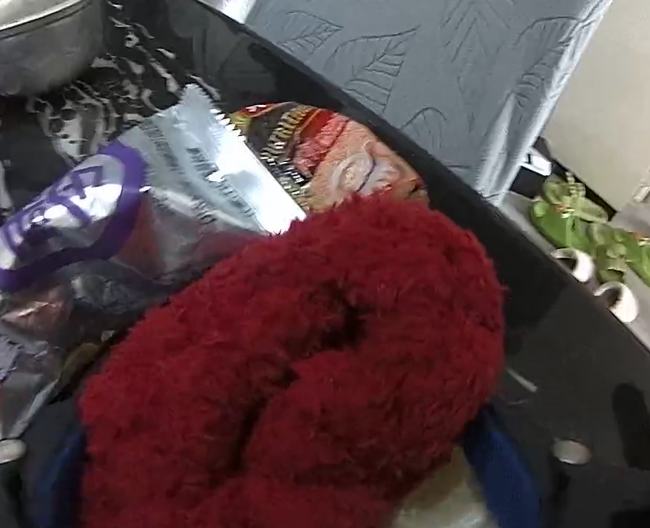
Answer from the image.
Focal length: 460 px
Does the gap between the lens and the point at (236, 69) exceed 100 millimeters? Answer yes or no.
yes
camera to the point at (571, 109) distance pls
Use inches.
49.5 inches, roughly.
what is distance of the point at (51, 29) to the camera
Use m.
About 0.168 meters.
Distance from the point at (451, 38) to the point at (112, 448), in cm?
The distance is about 43.6 centimeters.
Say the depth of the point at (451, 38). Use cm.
Roughly 38.8 centimeters.
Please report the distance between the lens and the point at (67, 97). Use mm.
Close to 205 millimeters.
